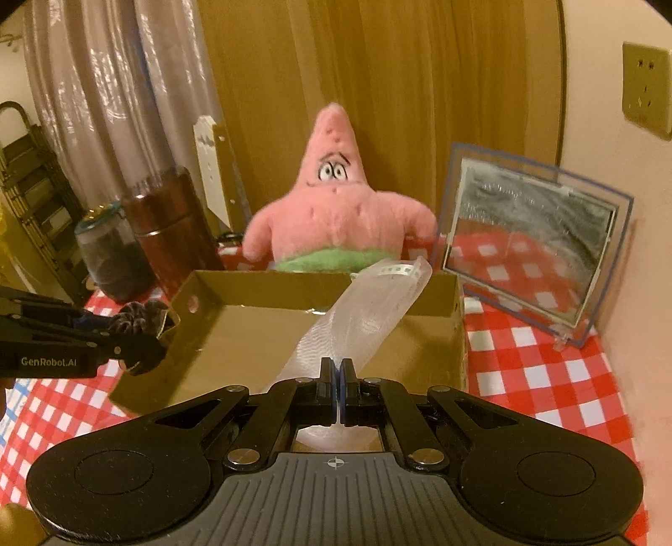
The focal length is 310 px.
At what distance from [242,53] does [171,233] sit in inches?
10.55

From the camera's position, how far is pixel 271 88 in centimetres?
36.1

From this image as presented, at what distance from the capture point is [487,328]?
0.327m

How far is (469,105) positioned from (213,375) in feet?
1.544

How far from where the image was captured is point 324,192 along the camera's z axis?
338 millimetres

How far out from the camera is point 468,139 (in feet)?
1.219

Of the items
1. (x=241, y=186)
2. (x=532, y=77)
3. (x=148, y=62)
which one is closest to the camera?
(x=532, y=77)

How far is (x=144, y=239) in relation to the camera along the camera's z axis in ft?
1.226

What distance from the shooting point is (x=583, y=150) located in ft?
0.944

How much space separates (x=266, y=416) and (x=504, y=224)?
1.063 feet

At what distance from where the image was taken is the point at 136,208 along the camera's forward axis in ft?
1.130

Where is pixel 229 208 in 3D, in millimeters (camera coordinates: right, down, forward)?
(-341, -268, 951)

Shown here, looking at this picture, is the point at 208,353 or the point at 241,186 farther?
the point at 241,186

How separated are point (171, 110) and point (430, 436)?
1580 mm

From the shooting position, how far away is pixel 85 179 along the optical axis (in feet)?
4.605

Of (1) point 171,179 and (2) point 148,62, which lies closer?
(1) point 171,179

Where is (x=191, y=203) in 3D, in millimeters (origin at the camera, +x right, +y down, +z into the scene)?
(-194, -117, 379)

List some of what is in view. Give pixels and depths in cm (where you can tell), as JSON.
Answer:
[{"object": "fuzzy pink starfish plush", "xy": [336, 210], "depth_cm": 32.7}, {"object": "translucent white mesh pouch", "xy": [361, 319]}]
